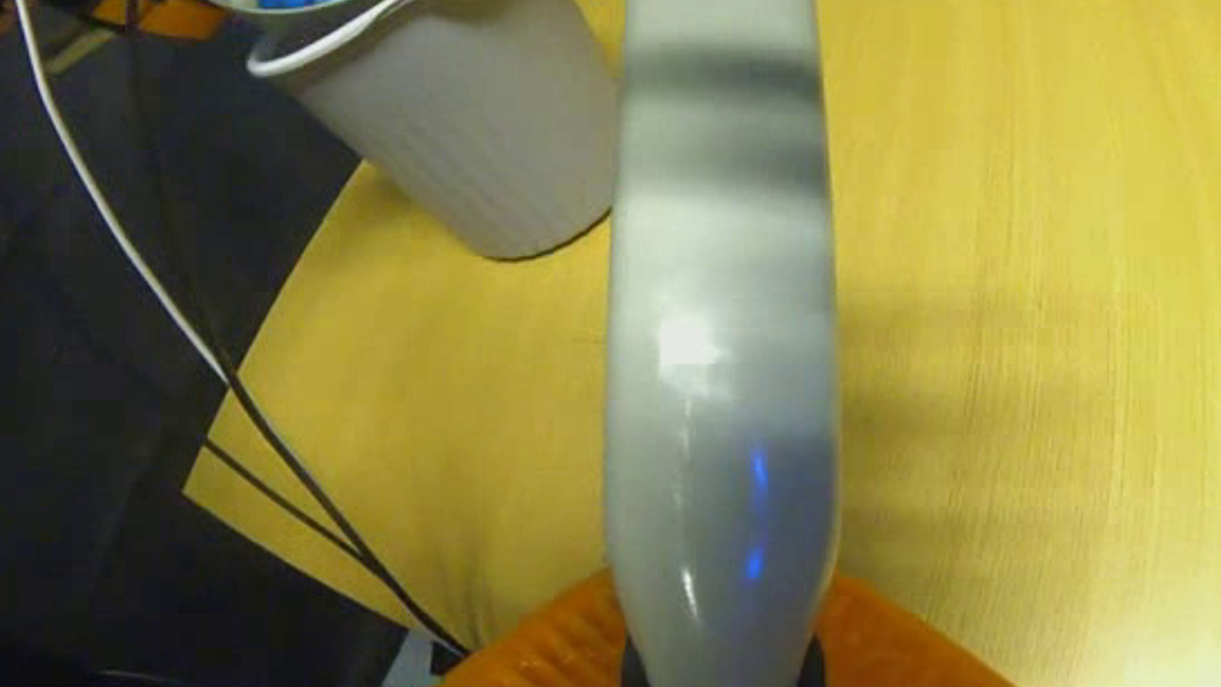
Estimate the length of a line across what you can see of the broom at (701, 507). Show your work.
Actual size ≈ 3.3 cm
Edges: (603, 507), (838, 507)
Size in pixels = 838 − 603 = 235 px
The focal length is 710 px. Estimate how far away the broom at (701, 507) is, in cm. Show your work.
Depth = focal length × actual size ÷ size in pixels = 710 × 3.3 ÷ 235 = 10.0 cm
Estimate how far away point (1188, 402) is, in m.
0.285
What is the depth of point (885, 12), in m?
0.539
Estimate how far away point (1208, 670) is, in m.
0.209
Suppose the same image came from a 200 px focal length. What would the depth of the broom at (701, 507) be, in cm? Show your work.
Depth = focal length × actual size ÷ size in pixels = 200 × 3.3 ÷ 235 = 2.8 cm
